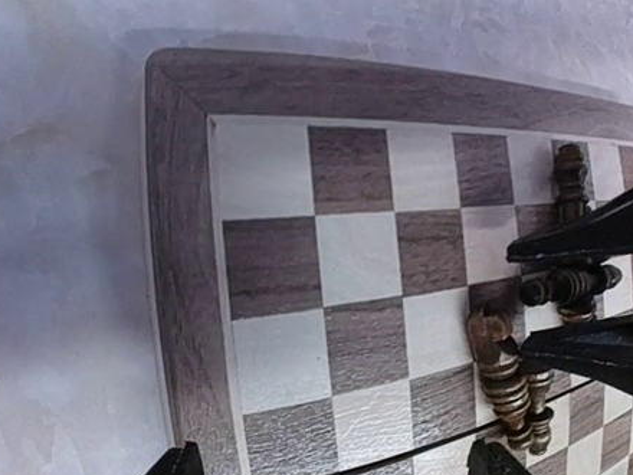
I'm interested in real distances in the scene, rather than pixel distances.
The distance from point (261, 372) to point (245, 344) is 10 mm.
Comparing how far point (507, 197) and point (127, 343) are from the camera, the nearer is point (127, 343).
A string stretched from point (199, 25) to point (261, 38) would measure 25 mm.
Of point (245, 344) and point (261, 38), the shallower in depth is point (245, 344).
